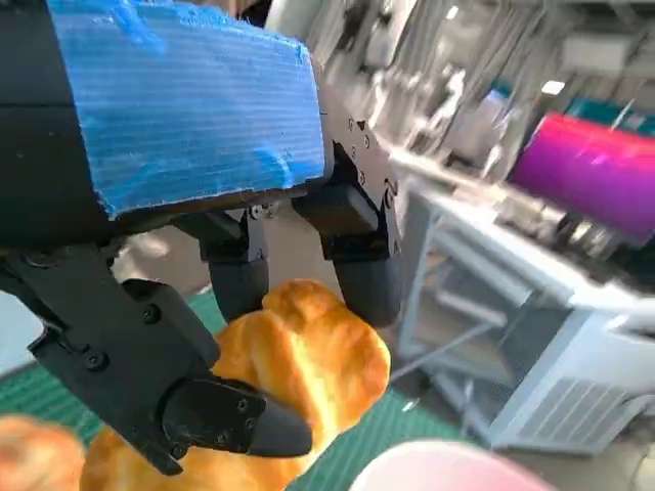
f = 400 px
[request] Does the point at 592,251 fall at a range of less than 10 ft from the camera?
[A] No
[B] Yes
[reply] B
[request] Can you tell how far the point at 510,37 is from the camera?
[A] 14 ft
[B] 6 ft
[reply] A
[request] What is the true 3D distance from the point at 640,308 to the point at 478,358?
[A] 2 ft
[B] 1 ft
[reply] A
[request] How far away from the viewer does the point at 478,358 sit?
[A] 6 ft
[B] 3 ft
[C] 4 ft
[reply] C
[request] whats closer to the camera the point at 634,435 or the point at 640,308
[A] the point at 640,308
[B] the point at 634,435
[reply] A
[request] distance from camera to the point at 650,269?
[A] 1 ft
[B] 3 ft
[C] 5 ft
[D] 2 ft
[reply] C
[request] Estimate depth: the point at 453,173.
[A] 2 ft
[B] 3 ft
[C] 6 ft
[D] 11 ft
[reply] D
